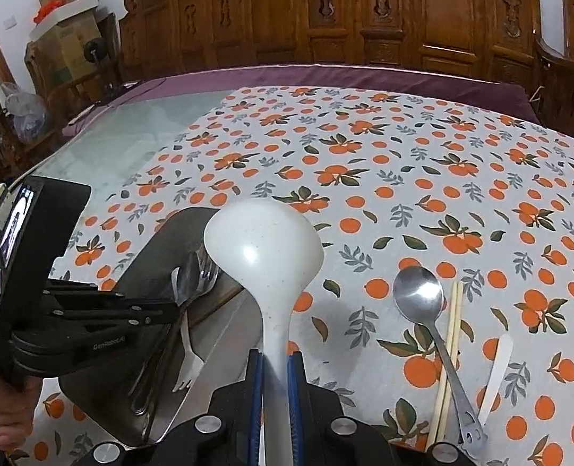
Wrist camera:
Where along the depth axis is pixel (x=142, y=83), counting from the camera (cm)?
157.8
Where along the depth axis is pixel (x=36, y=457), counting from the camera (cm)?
18.4
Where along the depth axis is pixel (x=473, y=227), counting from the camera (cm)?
30.8
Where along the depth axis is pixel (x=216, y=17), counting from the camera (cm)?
129.3
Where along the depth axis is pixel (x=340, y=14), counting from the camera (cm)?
106.7
